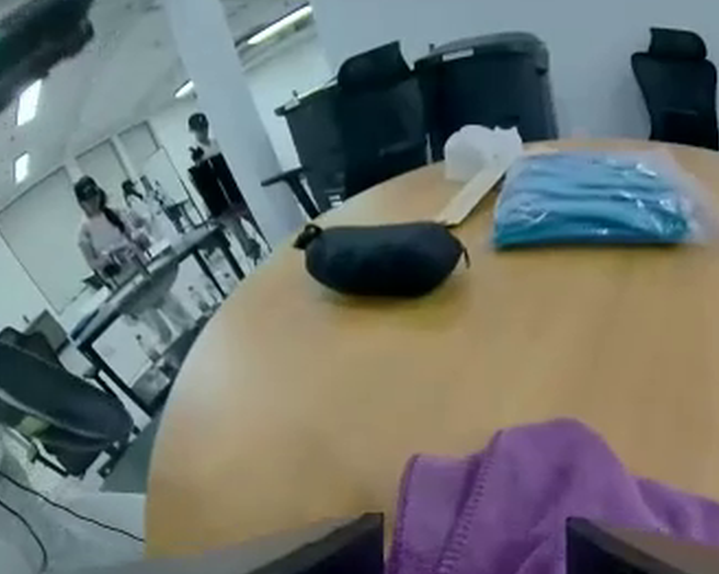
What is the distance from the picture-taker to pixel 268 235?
2.488 metres

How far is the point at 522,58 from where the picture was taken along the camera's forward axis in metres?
1.140

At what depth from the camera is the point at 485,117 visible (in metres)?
1.324

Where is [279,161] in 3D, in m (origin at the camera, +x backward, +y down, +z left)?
(-2.320, -0.841, 0.553)

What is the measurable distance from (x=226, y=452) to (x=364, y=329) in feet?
0.469

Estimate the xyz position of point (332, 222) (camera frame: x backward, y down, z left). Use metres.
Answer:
(-0.575, -0.107, 0.046)

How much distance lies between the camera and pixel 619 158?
13.23 inches

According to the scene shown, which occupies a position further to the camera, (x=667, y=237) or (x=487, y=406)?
(x=667, y=237)

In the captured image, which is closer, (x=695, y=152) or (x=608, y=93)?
(x=695, y=152)

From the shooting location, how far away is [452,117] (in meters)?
1.402

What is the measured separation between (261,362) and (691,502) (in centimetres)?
32.5

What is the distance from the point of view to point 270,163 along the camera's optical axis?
7.442ft

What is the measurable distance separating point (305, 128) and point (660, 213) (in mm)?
1880

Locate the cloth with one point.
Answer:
(507,504)

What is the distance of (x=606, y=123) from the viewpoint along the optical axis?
152.0cm

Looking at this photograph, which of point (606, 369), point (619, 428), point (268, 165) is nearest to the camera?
point (619, 428)

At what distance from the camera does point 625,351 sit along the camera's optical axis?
16.0 cm

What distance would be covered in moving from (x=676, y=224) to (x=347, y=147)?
1640 millimetres
